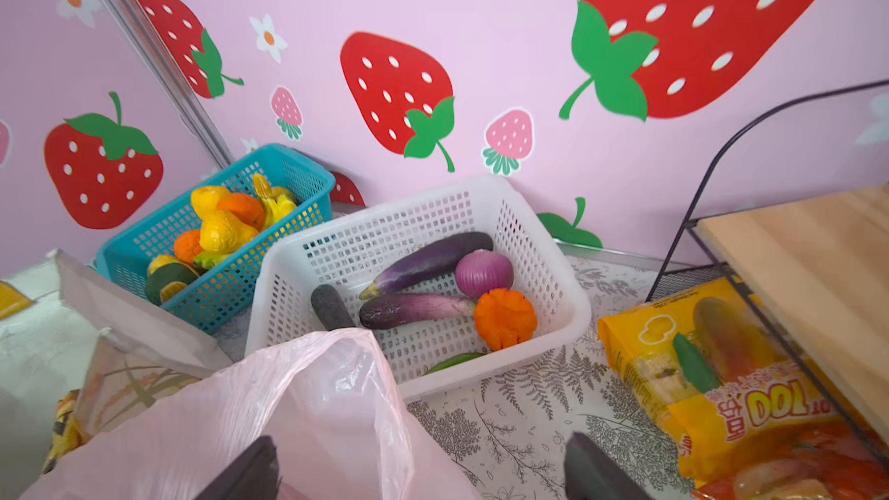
Q: which is farther from the gripper fingertips, the white basket at pixel (343, 250) or the purple onion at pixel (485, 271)? Return JSON.
A: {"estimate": "white basket"}
Q: As seen from the wrist camera, should the yellow snack packet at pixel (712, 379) be pushed left or right so that it lines up with the gripper? Return JSON.
A: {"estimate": "left"}
Q: to bring the yellow snack packet to the white basket at pixel (343, 250), closer to camera or farther from camera? Return JSON.
A: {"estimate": "farther"}
Q: With respect to the image's vertical axis, is the yellow snack packet displaced down or up from the white basket at pixel (343, 250)? Return JSON.
A: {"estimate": "down"}
